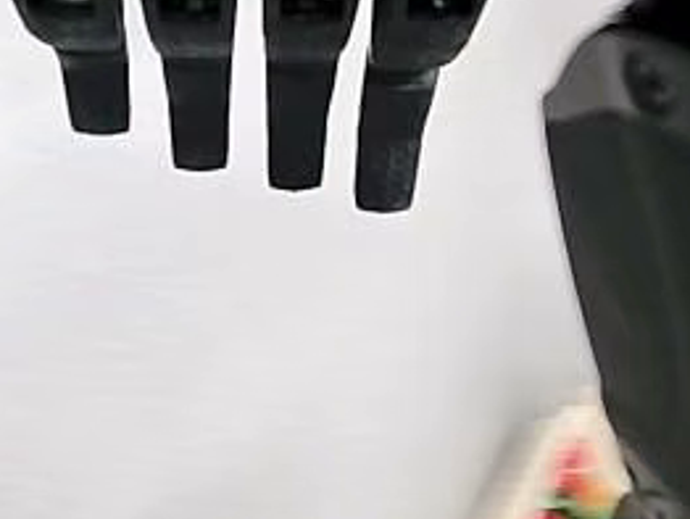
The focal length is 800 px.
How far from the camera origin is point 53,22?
10.8 cm

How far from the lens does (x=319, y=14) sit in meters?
0.111

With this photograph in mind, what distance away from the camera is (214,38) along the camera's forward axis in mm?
123

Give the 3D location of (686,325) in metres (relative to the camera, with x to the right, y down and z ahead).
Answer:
(0.034, 0.006, 0.086)

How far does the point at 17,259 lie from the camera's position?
0.639 metres

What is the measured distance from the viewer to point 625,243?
0.286ft

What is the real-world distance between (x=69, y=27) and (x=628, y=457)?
0.314 feet

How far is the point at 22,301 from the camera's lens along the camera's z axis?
638mm

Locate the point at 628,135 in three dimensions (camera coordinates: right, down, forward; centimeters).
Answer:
(2.6, -1.2, 7.9)

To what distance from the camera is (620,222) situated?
0.086 meters

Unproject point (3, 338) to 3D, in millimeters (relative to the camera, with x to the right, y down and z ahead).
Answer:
(-277, 64, 619)

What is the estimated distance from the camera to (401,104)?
0.458ft

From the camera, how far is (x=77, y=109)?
0.134m
